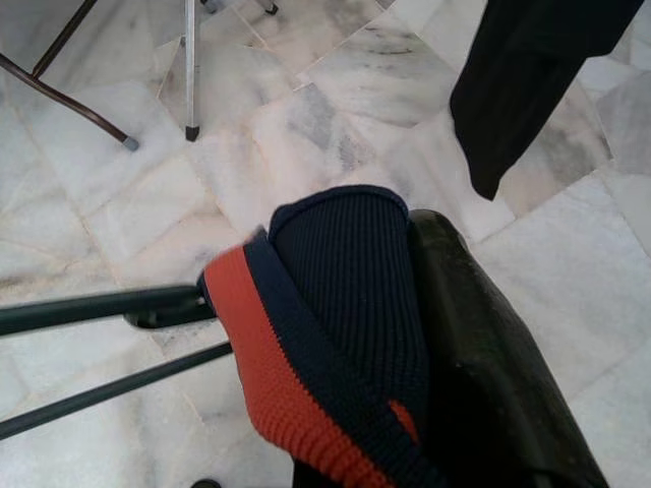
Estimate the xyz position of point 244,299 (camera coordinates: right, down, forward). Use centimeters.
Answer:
(-1.4, 1.0, 7.3)

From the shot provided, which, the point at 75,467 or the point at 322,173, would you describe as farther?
the point at 322,173

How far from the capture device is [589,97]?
0.943 m

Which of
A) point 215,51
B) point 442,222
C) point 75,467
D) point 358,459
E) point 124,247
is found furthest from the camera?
point 215,51

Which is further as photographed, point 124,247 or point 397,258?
point 124,247

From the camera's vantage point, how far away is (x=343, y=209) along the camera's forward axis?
76 millimetres

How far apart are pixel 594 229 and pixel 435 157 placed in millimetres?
347

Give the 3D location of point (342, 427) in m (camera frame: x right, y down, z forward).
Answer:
(0.002, 0.029, 0.064)

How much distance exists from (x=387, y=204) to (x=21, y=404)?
874mm

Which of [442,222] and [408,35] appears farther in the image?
[408,35]

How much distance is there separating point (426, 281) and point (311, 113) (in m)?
0.896

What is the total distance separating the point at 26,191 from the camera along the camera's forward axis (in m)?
0.845

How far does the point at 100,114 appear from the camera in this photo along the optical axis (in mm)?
909

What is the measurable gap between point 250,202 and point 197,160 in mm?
155

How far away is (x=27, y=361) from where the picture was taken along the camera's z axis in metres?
0.731

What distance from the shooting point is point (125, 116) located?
2.975ft

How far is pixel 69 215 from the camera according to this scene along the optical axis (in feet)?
2.713

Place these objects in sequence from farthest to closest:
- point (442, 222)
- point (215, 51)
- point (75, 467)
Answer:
1. point (215, 51)
2. point (75, 467)
3. point (442, 222)

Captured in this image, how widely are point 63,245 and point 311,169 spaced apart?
51.4 centimetres

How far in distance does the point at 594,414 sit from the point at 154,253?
84.5cm

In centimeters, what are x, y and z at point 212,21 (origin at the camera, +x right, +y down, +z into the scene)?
(-28.2, -54.3, 101.4)

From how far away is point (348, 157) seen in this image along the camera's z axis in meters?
0.874

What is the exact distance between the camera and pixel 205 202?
834 mm
